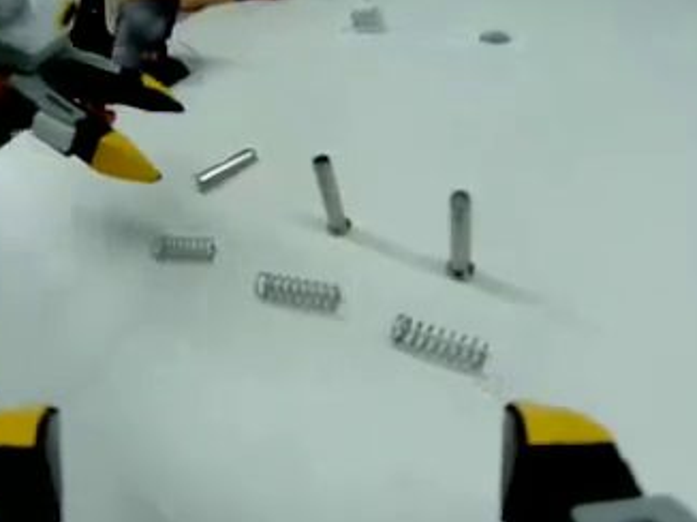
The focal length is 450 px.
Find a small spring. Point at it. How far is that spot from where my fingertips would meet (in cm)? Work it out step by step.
Where the fingertips would meet: at (297, 406), depth ~ 12.5 cm
Small spring: at (298, 292), depth ~ 27.1 cm
Ahead = object depth - fingertip depth = 27.1 - 12.5 = 14.6 cm
Right of the fingertips ~ 0.5 cm
Down from the fingertips ~ -0.6 cm
Total distance = sqrt(ahead**2 + right**2 + down**2) = sqrt(14.6**2 + 0.5**2 + (-0.6)**2) = 14.6 cm
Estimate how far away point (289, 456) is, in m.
0.194
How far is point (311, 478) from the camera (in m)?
0.182
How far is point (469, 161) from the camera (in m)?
0.316
